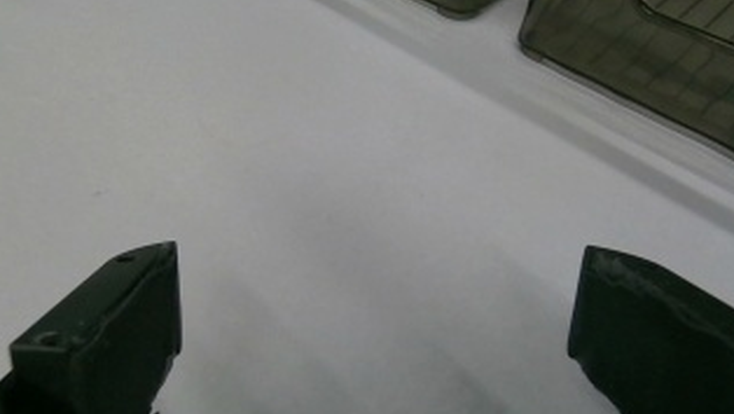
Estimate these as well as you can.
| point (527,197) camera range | 6 in |
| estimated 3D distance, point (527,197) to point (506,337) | 2 in |
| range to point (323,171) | 6 in |
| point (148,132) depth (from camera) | 7 in |
